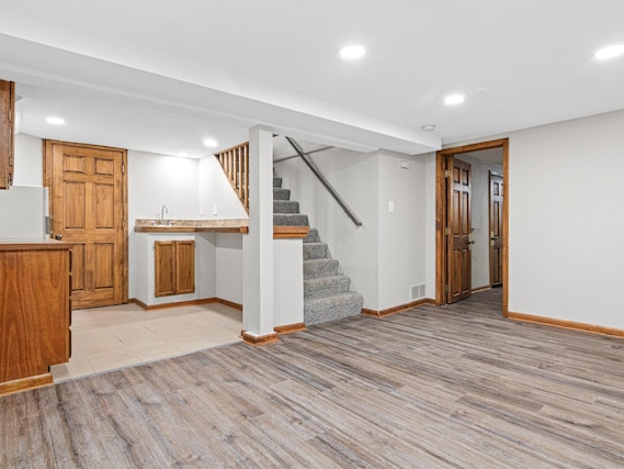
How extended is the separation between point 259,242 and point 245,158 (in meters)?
1.98

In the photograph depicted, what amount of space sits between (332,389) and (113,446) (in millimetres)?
1270

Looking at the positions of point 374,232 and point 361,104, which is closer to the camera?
point 361,104

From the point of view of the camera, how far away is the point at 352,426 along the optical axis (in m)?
2.03

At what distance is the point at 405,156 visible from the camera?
4.91 metres

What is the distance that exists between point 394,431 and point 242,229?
2.30 m

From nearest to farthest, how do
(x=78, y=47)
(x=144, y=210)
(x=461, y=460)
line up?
(x=461, y=460), (x=78, y=47), (x=144, y=210)

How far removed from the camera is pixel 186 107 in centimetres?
300

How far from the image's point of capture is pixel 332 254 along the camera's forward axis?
200 inches

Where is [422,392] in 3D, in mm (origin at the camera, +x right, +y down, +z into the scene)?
(715, 1018, 2430)

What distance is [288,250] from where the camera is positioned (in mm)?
3883

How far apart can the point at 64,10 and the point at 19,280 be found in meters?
1.66

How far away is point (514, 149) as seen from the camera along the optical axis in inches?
169

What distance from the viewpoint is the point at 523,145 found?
4210 millimetres

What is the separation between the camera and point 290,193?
225 inches

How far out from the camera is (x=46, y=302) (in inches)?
102

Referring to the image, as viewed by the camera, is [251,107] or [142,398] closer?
[142,398]

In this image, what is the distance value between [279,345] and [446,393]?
155 cm

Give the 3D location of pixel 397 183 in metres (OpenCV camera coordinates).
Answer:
(1.08, -0.64, 4.77)

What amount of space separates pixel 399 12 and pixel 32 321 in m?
2.92

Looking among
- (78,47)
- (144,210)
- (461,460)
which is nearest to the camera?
(461,460)

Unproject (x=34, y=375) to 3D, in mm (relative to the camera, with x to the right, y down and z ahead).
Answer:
(-1833, 928, 2549)

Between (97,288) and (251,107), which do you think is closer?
(251,107)
